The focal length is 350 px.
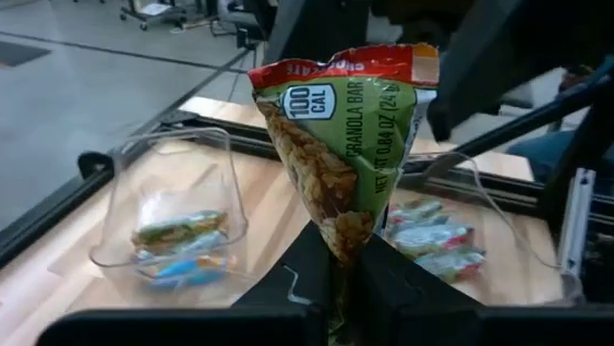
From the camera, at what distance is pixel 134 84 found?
2815 mm

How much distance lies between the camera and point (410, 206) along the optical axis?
56.1cm

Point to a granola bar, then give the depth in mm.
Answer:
(344, 135), 74 mm

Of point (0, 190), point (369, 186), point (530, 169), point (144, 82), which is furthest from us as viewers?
point (144, 82)

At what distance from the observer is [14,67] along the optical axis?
2.988 meters

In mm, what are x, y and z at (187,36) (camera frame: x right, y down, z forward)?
(-1284, -1459, 3733)

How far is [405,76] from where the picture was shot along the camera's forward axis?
0.243 ft

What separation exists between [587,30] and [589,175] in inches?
19.07

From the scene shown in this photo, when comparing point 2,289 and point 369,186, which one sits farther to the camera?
point 2,289

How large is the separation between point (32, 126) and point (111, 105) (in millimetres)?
503

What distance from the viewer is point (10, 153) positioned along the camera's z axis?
6.732 feet

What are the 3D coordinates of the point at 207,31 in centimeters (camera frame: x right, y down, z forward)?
(-110.5, -157.8, 388.8)

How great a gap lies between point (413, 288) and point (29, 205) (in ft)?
7.150

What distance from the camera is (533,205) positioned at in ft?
1.867

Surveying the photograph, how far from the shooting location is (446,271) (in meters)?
0.464

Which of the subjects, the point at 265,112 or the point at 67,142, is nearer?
the point at 265,112

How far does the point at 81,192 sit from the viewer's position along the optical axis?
57.8 centimetres

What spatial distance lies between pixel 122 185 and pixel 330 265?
59.6 centimetres
